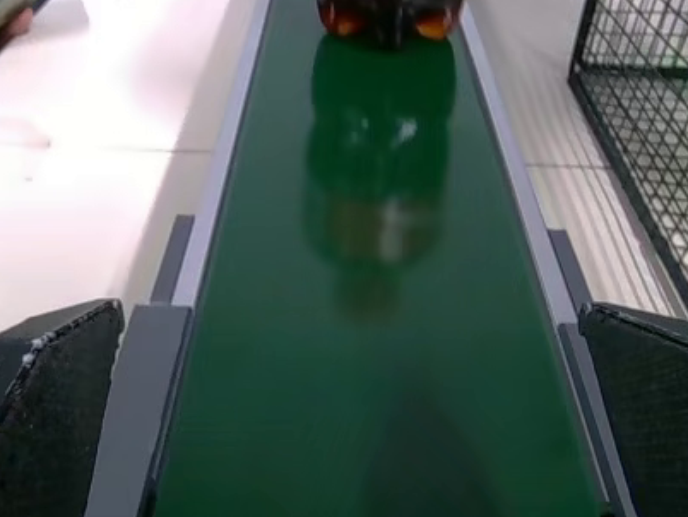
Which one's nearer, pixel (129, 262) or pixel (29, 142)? pixel (129, 262)
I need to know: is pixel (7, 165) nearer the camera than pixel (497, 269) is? no
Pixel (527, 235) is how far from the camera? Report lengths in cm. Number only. 17.8
